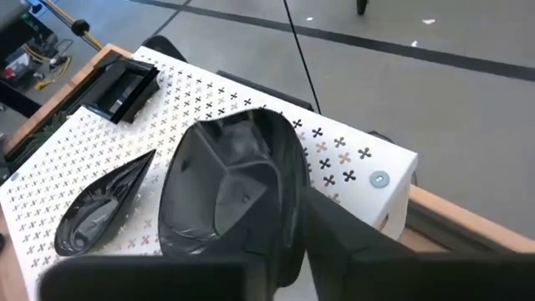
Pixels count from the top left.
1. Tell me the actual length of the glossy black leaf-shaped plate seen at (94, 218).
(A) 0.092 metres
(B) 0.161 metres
(A)
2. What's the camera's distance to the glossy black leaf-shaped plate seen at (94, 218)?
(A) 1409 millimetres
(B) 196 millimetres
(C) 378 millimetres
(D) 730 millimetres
(B)
